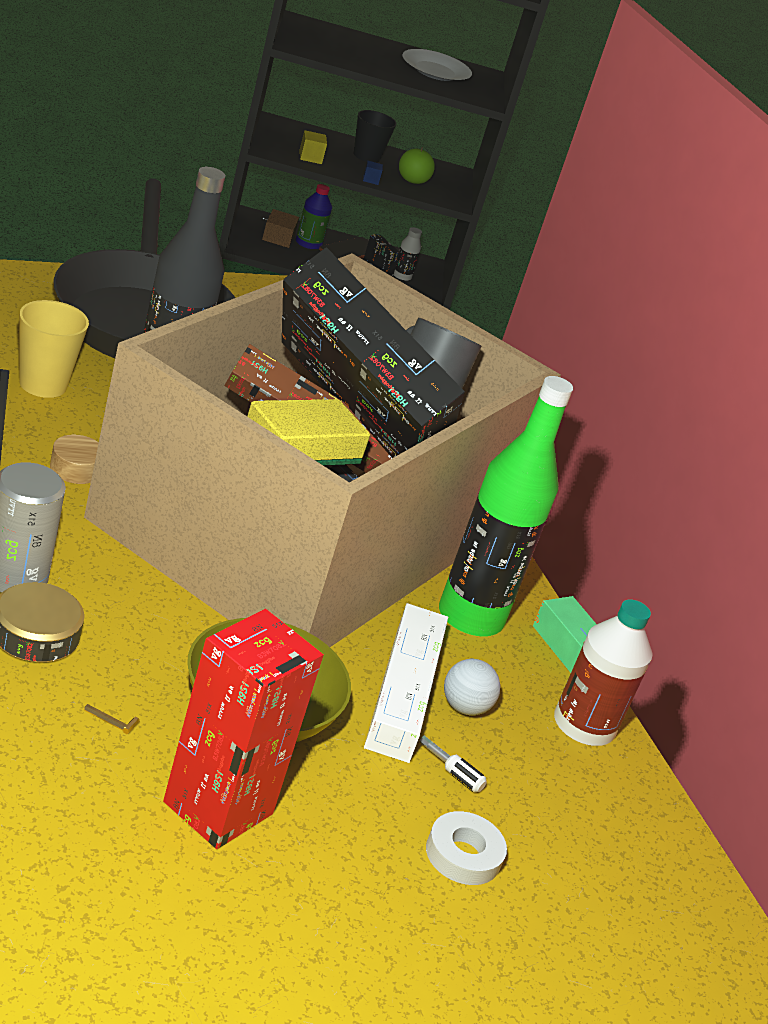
Question: What distance is the ball at (472, 687) from the camera at?
Answer: Roughly 1.63 m

Question: the depth at the hex key at (112, 720)?
Answer: Roughly 1.51 m

Question: Can you tell how much farther the camera is from the spot at pixel (122, 231) than from the spot at pixel (114, 369)?
Answer: Roughly 2.10 m

